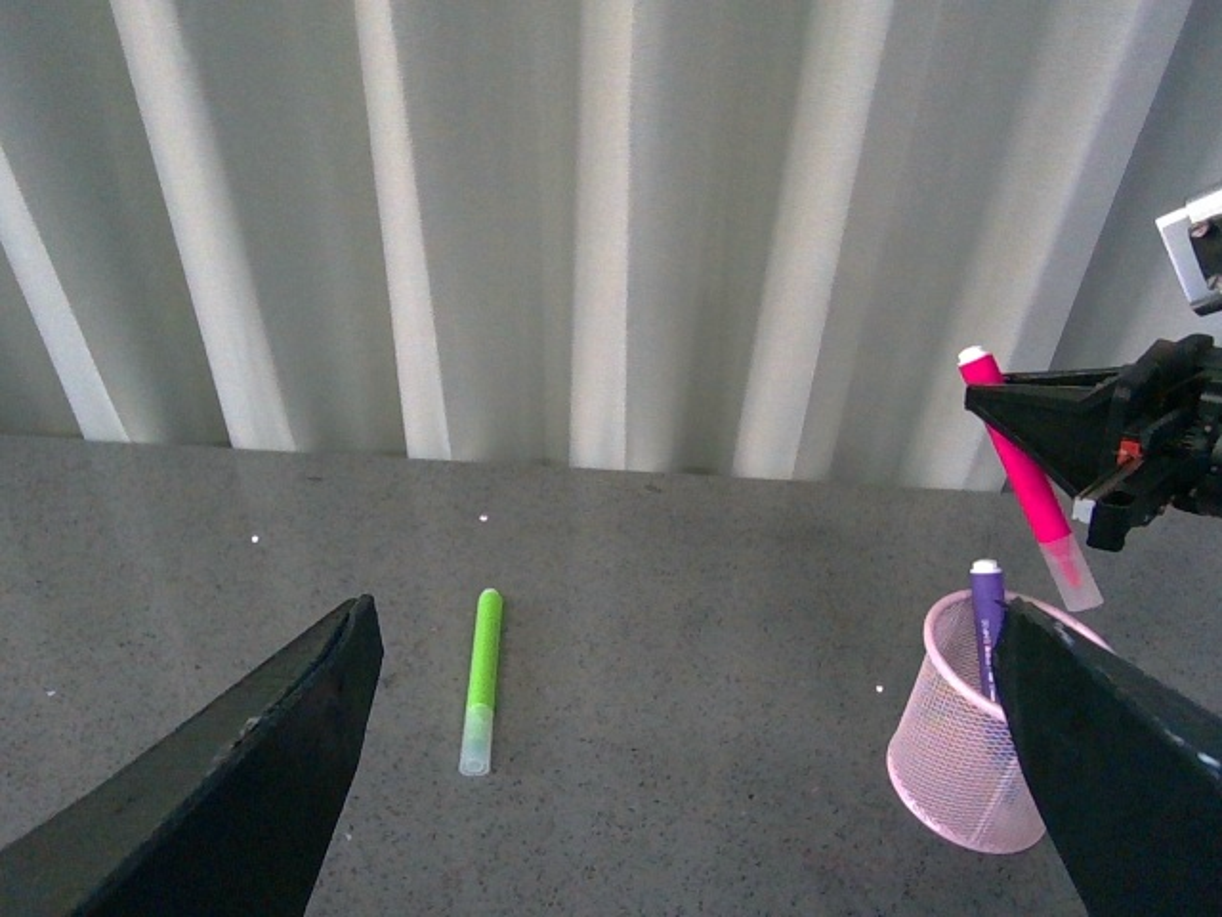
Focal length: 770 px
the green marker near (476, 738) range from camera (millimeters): 407
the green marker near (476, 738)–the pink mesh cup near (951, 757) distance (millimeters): 239
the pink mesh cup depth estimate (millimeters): 358
